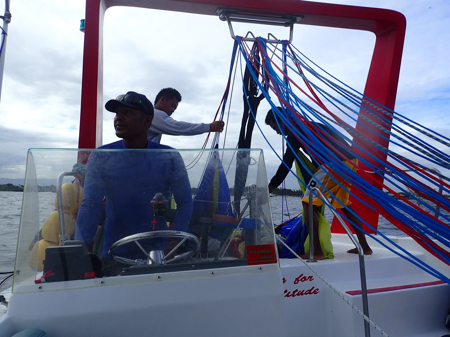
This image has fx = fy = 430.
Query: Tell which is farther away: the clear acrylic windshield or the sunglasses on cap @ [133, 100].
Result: the sunglasses on cap
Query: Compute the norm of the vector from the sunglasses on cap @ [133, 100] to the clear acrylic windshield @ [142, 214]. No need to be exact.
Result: 0.8 metres
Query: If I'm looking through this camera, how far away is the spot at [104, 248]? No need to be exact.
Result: 1.7 metres
